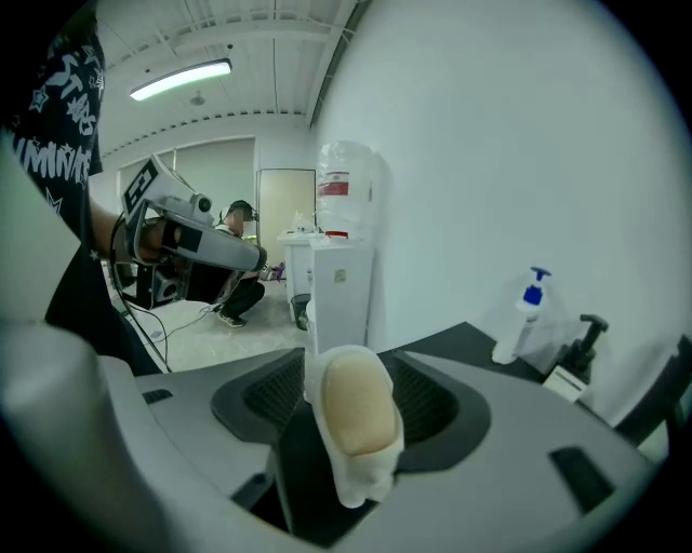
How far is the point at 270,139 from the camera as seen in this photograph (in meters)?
2.187

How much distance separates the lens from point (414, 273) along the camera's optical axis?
0.514 m

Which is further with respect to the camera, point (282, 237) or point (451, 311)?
point (282, 237)

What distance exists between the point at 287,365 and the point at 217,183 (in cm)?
330.4

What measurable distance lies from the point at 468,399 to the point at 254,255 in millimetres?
169

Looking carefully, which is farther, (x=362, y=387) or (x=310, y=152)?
(x=310, y=152)

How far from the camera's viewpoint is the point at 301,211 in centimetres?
251.5

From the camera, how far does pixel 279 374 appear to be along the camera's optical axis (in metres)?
0.068

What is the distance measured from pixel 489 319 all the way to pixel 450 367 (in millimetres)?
340

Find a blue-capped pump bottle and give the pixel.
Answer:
(524, 314)

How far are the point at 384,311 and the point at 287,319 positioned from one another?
1.154 m

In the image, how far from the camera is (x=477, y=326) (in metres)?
0.304

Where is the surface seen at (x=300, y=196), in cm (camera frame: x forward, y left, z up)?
(246.6, 76.1, 126.5)

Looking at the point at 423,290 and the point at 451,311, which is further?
the point at 423,290

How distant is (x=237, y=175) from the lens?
216.9 centimetres

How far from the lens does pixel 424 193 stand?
1.437ft

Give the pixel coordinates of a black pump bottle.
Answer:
(580, 347)

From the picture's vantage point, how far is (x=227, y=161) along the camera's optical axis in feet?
6.763

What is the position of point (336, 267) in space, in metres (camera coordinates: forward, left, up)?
(0.720, 0.044, 0.027)
